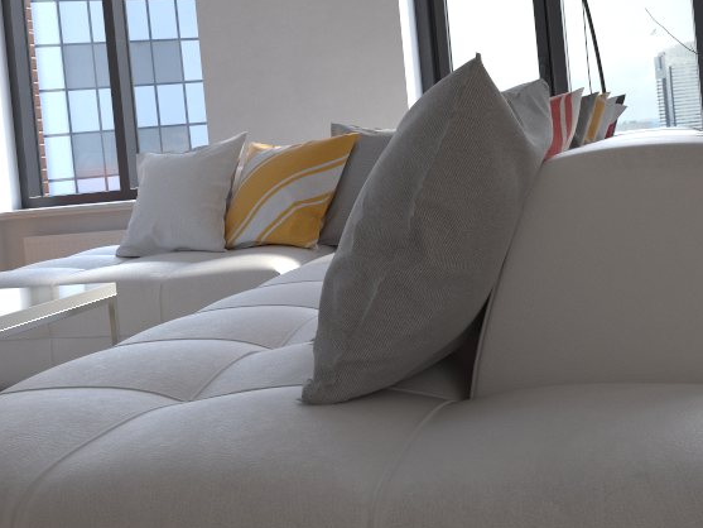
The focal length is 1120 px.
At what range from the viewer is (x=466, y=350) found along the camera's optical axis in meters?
1.87

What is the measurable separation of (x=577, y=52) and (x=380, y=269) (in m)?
4.16

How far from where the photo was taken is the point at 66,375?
185cm

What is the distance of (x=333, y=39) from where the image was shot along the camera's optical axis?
5.15 m

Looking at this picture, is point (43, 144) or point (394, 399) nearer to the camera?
point (394, 399)

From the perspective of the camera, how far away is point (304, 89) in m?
5.22

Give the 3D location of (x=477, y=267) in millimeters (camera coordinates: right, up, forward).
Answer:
(161, -3, 1462)

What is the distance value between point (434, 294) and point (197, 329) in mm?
892

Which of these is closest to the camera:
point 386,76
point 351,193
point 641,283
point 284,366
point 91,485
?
point 91,485

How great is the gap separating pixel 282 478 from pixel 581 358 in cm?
52

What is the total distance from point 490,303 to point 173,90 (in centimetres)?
456

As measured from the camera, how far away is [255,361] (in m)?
1.84

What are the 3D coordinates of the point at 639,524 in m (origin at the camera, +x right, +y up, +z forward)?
(0.26, -0.24, 1.06)

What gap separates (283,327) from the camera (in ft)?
7.29

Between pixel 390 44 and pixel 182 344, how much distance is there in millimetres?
3289

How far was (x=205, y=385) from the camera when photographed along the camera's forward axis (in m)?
1.77

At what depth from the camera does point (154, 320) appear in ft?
11.6

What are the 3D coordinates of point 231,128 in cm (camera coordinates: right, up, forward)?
(-58, 65, 534)

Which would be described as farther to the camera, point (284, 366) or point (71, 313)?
point (71, 313)

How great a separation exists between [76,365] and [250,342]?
35 cm

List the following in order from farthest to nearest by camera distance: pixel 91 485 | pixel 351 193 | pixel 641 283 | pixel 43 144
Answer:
1. pixel 43 144
2. pixel 351 193
3. pixel 641 283
4. pixel 91 485

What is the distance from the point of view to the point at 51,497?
1.26 meters
